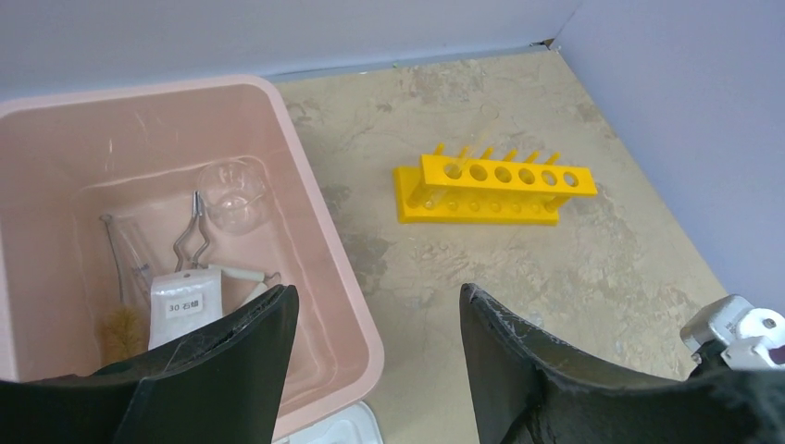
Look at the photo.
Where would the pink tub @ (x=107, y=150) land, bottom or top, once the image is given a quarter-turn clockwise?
top
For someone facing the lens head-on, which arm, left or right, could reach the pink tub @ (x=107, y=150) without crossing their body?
right
